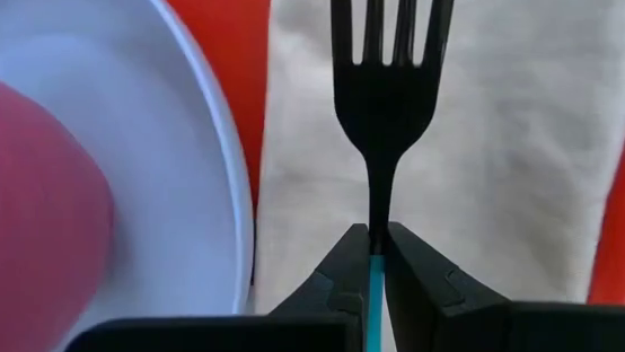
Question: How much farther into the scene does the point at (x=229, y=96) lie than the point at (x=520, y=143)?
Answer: By about 5.6 centimetres.

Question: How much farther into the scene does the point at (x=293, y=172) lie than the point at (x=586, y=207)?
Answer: By about 3.8 centimetres.

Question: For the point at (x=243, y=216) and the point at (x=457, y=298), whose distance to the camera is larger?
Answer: The point at (x=243, y=216) is more distant.

